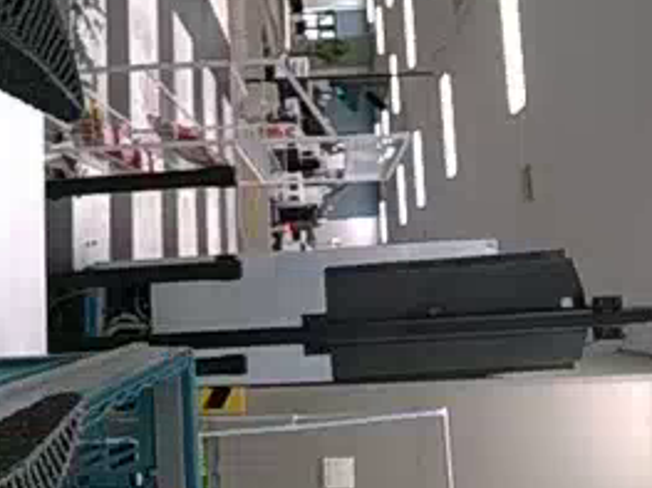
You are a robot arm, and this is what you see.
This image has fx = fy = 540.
the crate z-depth (meters) ... 0.5
distant one of point (254, 476), point (147, 229) ... point (147, 229)
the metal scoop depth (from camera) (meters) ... Not found
